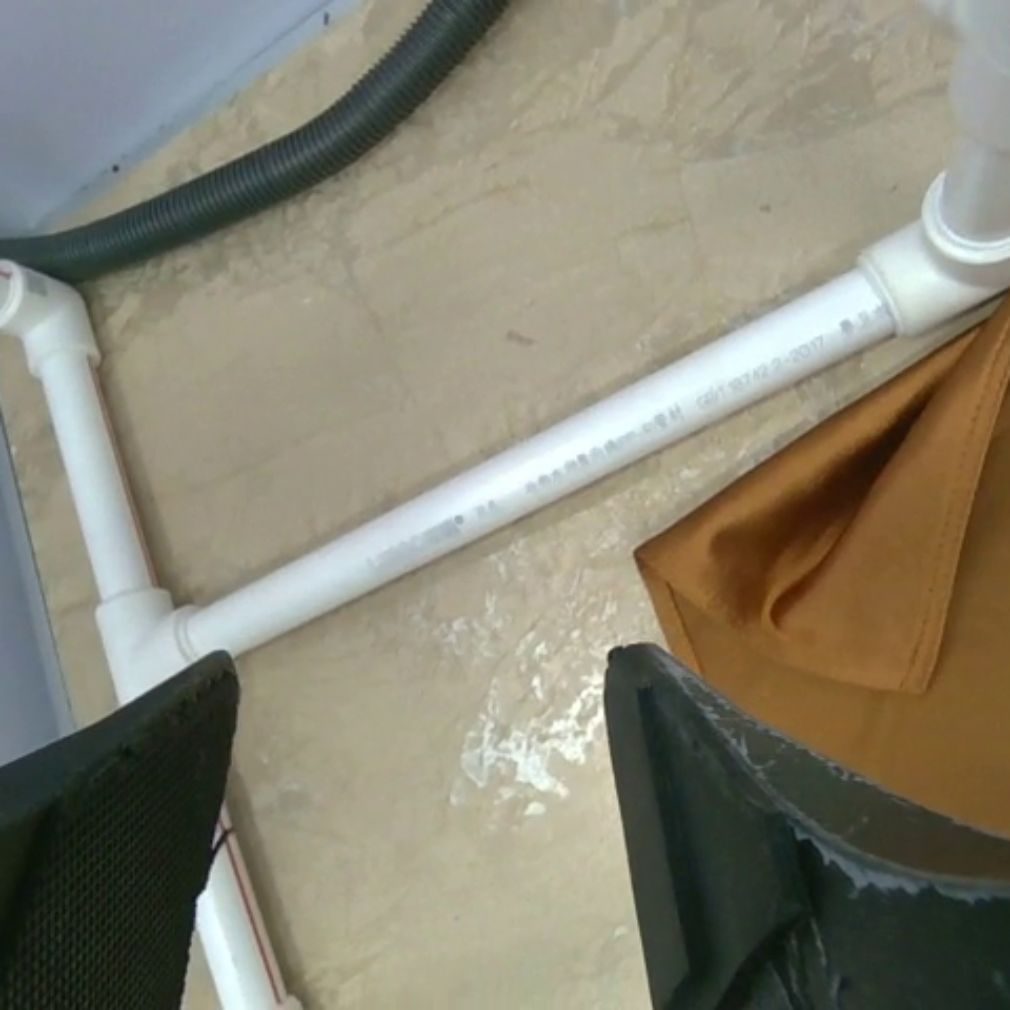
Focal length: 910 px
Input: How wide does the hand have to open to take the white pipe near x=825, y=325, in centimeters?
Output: About 2.5 centimeters across.
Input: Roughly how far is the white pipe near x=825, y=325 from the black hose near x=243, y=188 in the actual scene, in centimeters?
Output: Looks like 25.8 centimeters.
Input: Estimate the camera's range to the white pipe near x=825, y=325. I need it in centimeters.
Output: The depth is 29.3 centimeters.
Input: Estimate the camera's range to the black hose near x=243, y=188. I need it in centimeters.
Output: The black hose near x=243, y=188 sits about 40.2 centimeters away.
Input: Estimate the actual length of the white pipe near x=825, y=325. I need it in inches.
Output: That's around 12.1 inches.
